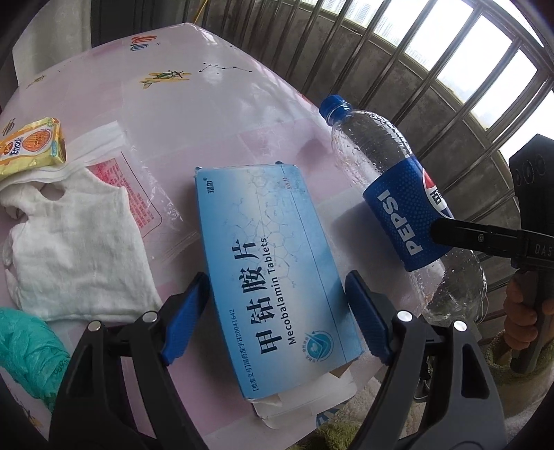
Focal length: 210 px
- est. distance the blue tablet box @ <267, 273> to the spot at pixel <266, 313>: 20 mm
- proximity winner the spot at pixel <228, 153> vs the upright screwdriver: can't see any upright screwdriver
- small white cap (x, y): not in this picture
